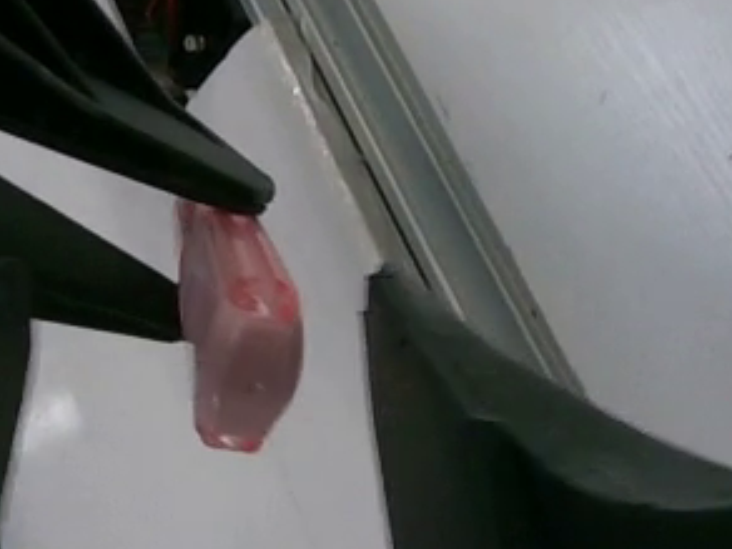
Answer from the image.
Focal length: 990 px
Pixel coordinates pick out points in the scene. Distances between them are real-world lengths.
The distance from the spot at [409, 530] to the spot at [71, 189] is 0.655 m.
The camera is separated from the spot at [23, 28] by 0.165 m.
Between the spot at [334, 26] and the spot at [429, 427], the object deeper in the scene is the spot at [334, 26].
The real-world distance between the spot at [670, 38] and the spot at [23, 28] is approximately 0.283 m.
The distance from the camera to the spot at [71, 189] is 0.724 m.
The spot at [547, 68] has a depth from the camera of 0.421 m.
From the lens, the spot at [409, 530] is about 0.117 m away.
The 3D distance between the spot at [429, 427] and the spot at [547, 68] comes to 0.342 m.
